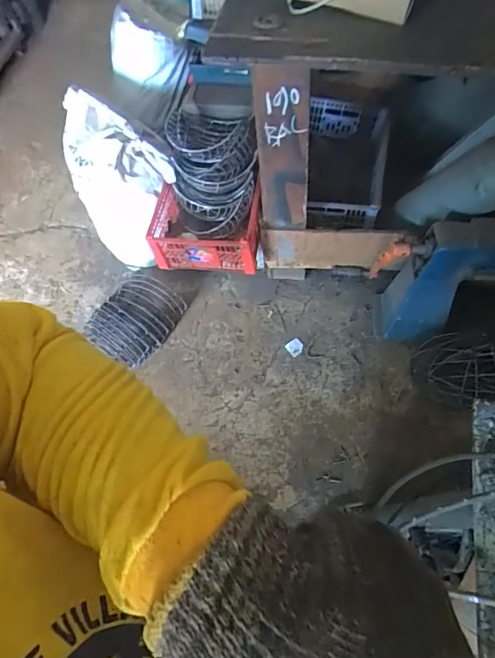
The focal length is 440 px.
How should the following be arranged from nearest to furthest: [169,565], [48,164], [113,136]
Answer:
[169,565], [113,136], [48,164]

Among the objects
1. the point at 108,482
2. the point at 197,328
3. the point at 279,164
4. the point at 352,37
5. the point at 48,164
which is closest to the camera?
the point at 108,482

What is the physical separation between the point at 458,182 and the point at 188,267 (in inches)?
30.61

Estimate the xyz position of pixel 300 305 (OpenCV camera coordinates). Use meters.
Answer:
(0.181, -0.079, 1.459)

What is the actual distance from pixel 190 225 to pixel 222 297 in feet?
0.867

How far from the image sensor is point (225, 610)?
156mm

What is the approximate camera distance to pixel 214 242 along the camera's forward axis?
4.049ft

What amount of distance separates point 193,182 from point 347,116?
1.966ft

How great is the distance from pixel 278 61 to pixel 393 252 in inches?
20.40

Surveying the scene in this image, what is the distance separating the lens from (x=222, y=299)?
4.873 ft

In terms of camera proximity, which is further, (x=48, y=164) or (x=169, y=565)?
(x=48, y=164)

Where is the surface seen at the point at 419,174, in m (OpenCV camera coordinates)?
(0.557, -0.500, 1.402)

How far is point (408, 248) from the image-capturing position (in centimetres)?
106.0

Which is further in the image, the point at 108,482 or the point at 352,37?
the point at 352,37

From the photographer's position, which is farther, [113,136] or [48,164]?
[48,164]

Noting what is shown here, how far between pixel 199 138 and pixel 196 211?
0.264 m

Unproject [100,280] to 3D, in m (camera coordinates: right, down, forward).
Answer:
(-0.519, -0.172, 1.576)

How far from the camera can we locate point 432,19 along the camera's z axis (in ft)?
3.410

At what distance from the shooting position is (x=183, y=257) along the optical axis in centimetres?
132.6

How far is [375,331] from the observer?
54.24 inches

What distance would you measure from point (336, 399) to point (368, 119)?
943 mm

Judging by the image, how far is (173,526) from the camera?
0.599 ft

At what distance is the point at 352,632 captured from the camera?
0.489 feet
